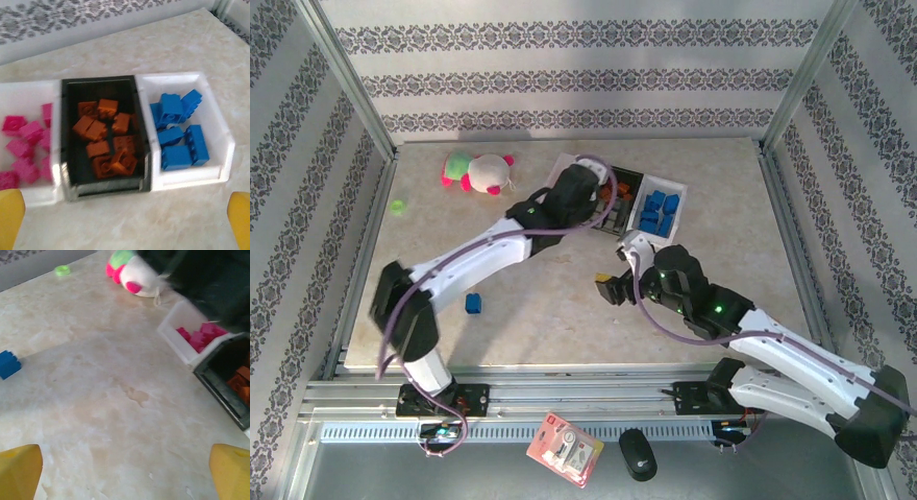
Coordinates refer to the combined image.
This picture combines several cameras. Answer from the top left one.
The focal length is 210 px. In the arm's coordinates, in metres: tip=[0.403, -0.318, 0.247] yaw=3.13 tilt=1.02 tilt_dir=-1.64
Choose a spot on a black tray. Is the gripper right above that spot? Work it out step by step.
Black tray: at (98, 79)
Spot straight below the gripper: (109, 237)
Error right in the picture ≈ -0.031 m
Error up in the picture ≈ 0.219 m
Picture right, in the arm's axes = (cos(yaw), sin(yaw)) = (cos(3.13), sin(3.13)) = (-1.000, 0.012)
Picture up, in the arm's axes = (-sin(yaw), cos(yaw)) = (-0.012, -1.000)
Move = error right × picture right + error up × picture up = -0.031 × (-1.000, 0.012) + 0.219 × (-0.012, -1.000) = (0.028, -0.219) m
New position = tip + move = (0.403, -0.318) + (0.028, -0.219) = (0.431, -0.537) m
Length of the move = √(0.028² + (-0.219)²) = 0.221 m
Lined up (within 0.02 m)? 0.221 ≥ 0.02, so no
